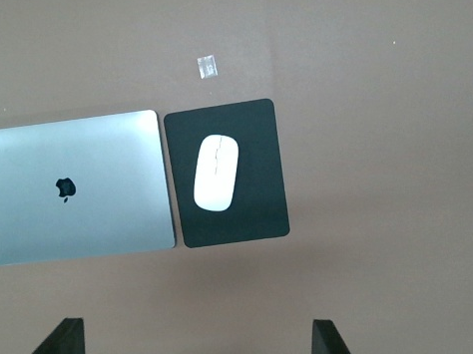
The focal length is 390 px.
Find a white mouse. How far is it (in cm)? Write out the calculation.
Pixel: (217, 164)
Edges: (210, 211), (221, 134)
Span in pixels = √((221 − 210)² + (211 − 134)²) = 78 px
Real span ≈ 11.3 cm
Distance from the camera = focal length × real span / span in pixels = 390 × 11.3 / 78 = 56.5 cm
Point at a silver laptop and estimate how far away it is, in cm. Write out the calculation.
Pixel: (71, 188)
Edges: (60, 122), (77, 257)
Span in pixels = √((77 − 60)² + (257 − 122)²) = 136 px
Real span ≈ 20.9 cm
Distance from the camera = focal length × real span / span in pixels = 390 × 20.9 / 136 = 59.9 cm
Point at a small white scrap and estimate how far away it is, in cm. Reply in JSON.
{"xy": [206, 63], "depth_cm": 55.5}
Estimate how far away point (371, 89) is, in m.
0.548
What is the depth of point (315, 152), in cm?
56.6
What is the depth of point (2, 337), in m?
0.641
